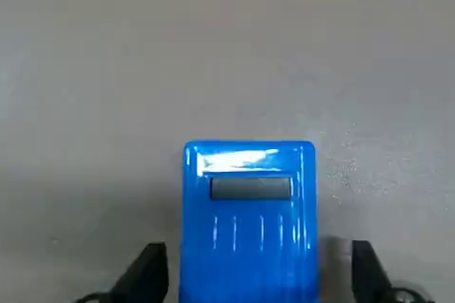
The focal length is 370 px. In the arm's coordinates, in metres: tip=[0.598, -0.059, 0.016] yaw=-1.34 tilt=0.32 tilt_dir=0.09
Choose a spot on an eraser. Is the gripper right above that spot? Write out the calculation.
Eraser: at (249, 205)
Where the gripper would land: (262, 249)
Gap right in the picture ~ -0.004 m
Gap up in the picture ~ 0.018 m
Picture right, in the arm's axes = (cos(yaw), sin(yaw)) = (cos(-1.34), sin(-1.34)) = (0.229, -0.973)
Picture up, in the arm's axes = (-sin(yaw), cos(yaw)) = (0.973, 0.229)
Move = gap right * picture right + gap up * picture up = -0.004 * (0.229, -0.973) + 0.018 * (0.973, 0.229) = (0.017, 0.008) m
Target = tip + move = (0.598, -0.059) + (0.017, 0.008) = (0.615, -0.051) m
Distance to move = sqrt(0.017**2 + 0.008**2) = 0.019 m
Lined up (within 0.02 m)? 0.019 < 0.02, so yes
